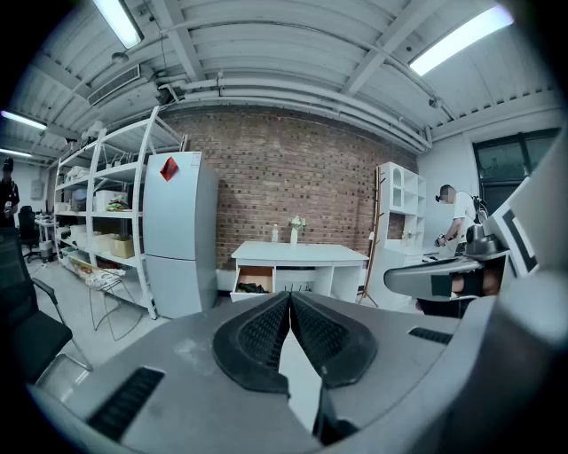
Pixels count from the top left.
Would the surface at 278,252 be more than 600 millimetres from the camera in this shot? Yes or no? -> Yes
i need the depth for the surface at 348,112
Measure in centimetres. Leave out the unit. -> 136.6
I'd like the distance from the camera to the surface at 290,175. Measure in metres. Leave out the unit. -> 1.541
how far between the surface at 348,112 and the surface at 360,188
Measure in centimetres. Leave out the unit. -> 106.7
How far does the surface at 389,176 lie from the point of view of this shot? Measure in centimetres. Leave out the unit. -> 146.0
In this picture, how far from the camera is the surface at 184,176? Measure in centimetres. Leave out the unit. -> 81.6
